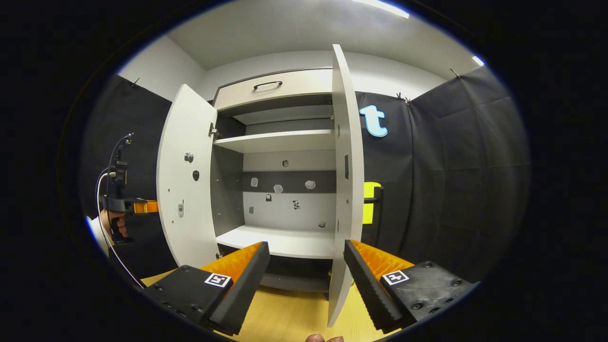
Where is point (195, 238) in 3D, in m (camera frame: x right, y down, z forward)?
(-0.413, 0.271, 0.416)

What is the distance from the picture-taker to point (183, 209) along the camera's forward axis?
1.275ft

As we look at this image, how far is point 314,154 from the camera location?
2.720 ft

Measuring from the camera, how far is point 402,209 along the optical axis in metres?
1.02

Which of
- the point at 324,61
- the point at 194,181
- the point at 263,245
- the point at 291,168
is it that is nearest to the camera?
the point at 263,245

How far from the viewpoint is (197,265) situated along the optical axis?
386 millimetres

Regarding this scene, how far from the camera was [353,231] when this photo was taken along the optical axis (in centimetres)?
18.7

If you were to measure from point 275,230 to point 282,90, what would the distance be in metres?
0.77

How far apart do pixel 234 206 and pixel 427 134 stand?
144.5 cm

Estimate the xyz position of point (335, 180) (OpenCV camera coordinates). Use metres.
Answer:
(0.163, 0.034, 0.816)

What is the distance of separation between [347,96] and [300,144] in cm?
45.4

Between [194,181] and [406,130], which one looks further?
[406,130]

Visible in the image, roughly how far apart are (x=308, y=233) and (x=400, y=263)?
72.1cm

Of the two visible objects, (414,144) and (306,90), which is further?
(414,144)

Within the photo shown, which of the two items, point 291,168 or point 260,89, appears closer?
point 260,89

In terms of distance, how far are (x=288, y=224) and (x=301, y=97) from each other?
0.74m

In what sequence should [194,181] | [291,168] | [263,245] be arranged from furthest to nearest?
[291,168] → [194,181] → [263,245]

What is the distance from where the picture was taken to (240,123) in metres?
0.76

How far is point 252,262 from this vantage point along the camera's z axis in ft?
0.32

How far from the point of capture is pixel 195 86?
1.26 meters

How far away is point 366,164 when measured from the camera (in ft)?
3.45

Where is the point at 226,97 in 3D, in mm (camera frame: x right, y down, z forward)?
(-344, -386, 523)

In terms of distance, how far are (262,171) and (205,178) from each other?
36.9 cm
